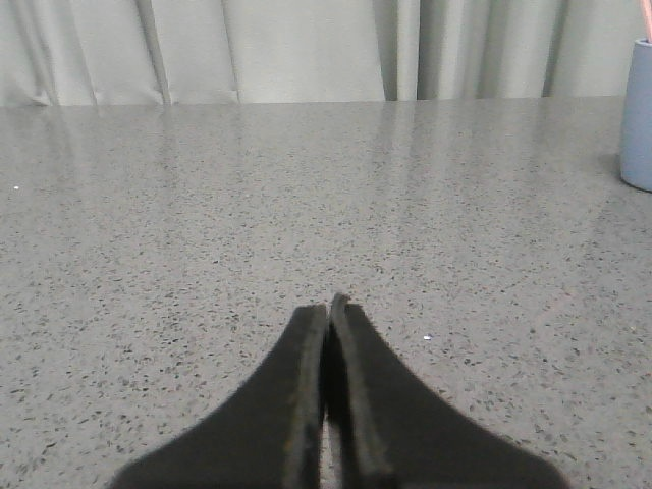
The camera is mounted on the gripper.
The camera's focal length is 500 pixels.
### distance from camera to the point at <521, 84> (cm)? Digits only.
68

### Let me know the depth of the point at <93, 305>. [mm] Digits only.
257

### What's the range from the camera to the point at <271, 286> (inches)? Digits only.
11

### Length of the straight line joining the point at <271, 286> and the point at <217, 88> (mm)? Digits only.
450

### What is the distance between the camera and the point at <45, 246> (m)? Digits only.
0.32

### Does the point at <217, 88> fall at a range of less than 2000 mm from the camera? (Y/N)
Y

